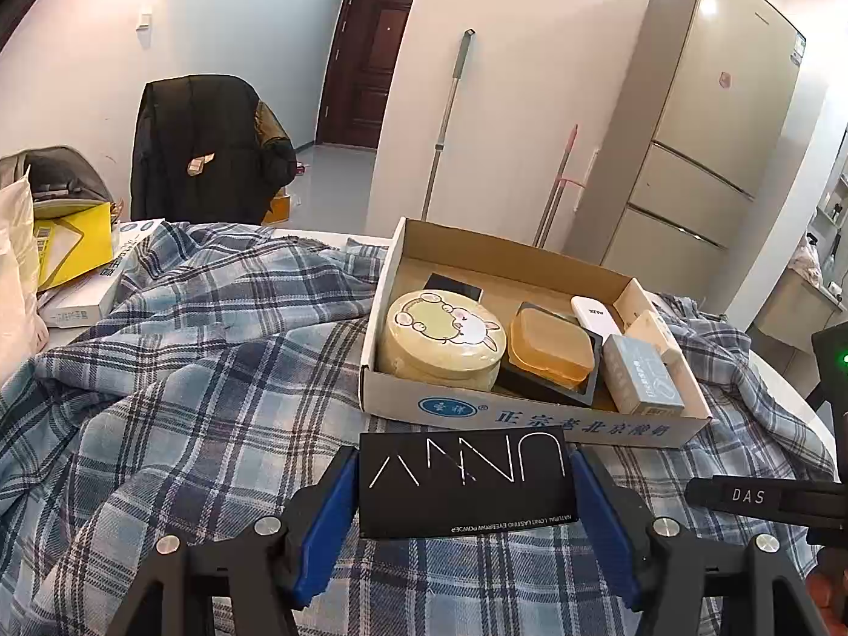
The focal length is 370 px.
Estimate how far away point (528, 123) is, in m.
1.348
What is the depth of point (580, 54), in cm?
113.0
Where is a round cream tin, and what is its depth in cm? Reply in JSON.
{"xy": [440, 341], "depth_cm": 19.4}
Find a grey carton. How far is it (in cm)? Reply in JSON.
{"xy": [642, 374], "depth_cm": 23.9}
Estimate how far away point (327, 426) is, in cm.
19.4
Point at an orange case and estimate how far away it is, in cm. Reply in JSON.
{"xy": [551, 349], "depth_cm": 23.3}
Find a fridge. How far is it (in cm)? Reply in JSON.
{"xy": [708, 145], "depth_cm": 93.3}
